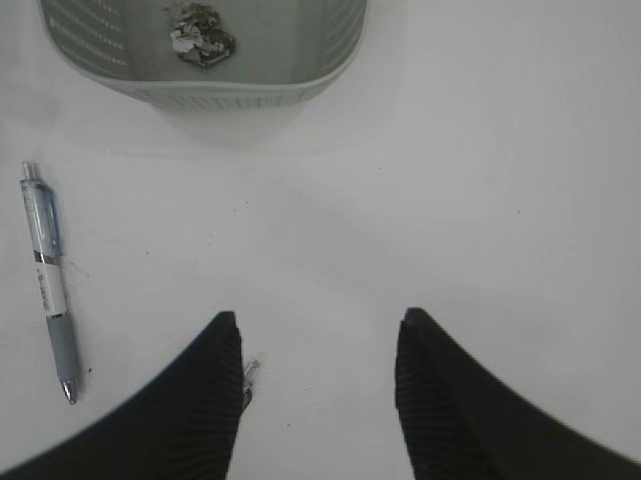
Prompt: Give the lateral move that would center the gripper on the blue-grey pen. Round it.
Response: left 16 cm

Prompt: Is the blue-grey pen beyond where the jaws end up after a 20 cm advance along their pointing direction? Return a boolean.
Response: false

